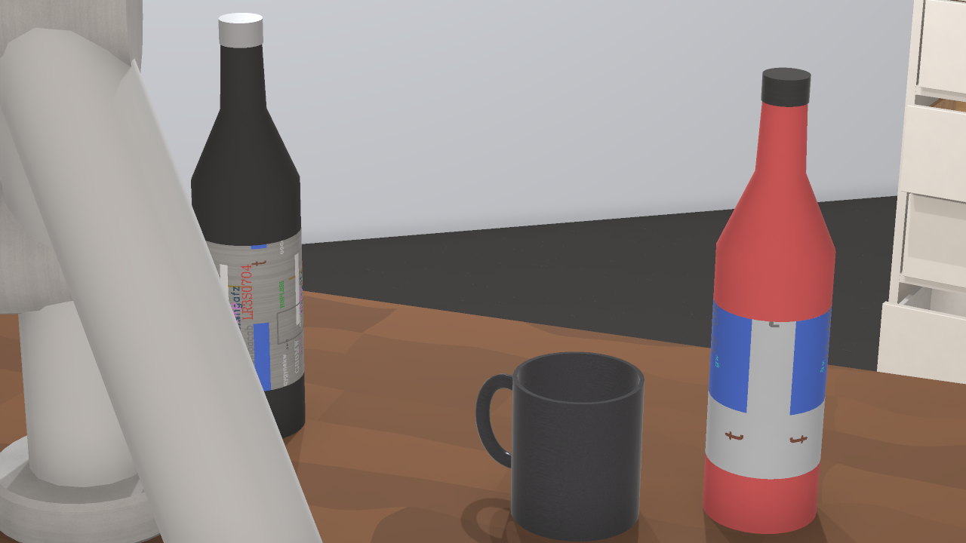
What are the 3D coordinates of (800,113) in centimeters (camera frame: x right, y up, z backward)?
(19.7, 9.8, -129.4)

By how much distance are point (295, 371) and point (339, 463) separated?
0.078m

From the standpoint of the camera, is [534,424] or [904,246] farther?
[904,246]

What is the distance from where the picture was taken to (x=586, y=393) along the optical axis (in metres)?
1.408

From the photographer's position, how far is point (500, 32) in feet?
14.433

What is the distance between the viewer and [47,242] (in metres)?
1.271

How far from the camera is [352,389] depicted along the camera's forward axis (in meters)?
1.579

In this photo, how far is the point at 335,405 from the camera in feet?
5.092

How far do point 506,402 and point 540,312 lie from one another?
2535mm

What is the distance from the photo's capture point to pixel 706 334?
13.110 ft

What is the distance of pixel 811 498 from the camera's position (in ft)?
4.517

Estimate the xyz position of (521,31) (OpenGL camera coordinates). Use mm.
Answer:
(80, 508, -4411)

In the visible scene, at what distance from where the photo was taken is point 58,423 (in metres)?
1.331

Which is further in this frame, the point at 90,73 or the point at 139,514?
the point at 139,514

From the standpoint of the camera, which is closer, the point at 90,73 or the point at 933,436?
the point at 90,73

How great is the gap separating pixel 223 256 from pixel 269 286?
3.8 cm

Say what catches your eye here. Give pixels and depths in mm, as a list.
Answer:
- bottle (255,220): 1431 mm

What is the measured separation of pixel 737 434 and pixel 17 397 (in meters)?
0.554
